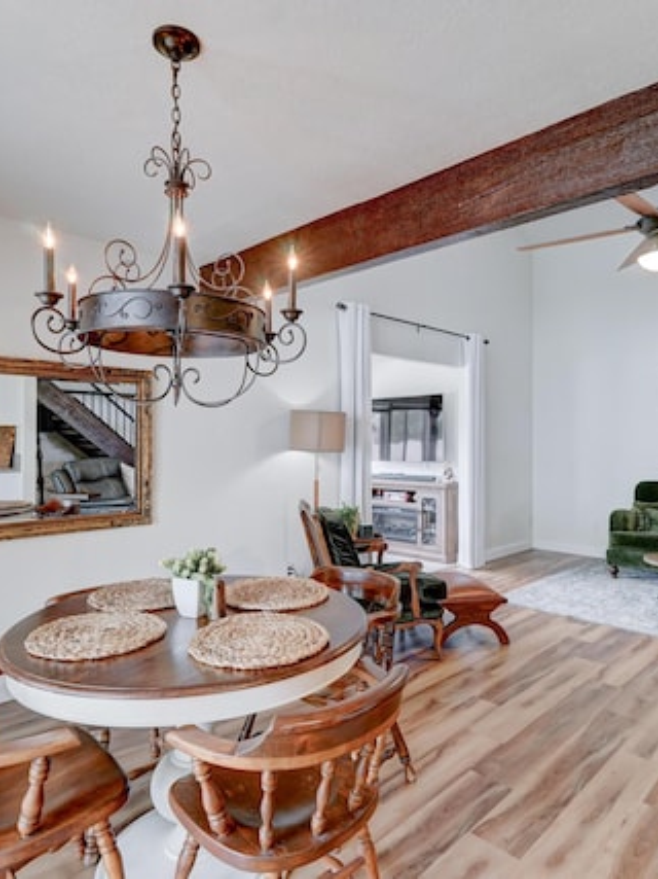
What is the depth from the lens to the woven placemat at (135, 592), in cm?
223.8
